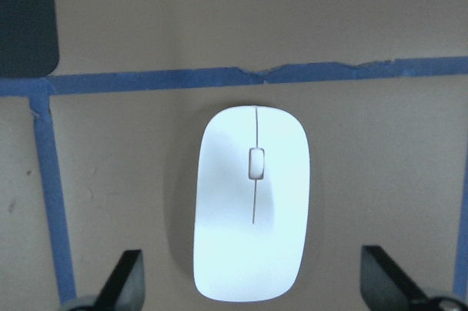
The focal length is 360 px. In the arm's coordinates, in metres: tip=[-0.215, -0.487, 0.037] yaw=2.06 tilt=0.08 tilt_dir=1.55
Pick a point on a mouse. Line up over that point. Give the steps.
Mouse: at (252, 223)
Going straight down, the gripper lands at: (240, 221)
Offset right in the picture ≈ 0.007 m
Offset up in the picture ≈ -0.002 m
Picture right, in the arm's axes = (cos(yaw), sin(yaw)) = (cos(2.06), sin(2.06)) = (-0.470, 0.883)
Picture up, in the arm's axes = (-sin(yaw), cos(yaw)) = (-0.883, -0.470)
Move = offset right × picture right + offset up × picture up = 0.007 × (-0.470, 0.883) + (-0.002) × (-0.883, -0.470) = (-0.002, 0.007) m
Target = tip + move = (-0.215, -0.487) + (-0.002, 0.007) = (-0.217, -0.480) m
Distance to move = √((-0.002)² + 0.007²) = 0.007 m
Lined up before moving (within 0.02 m)? 0.007 < 0.02, so yes
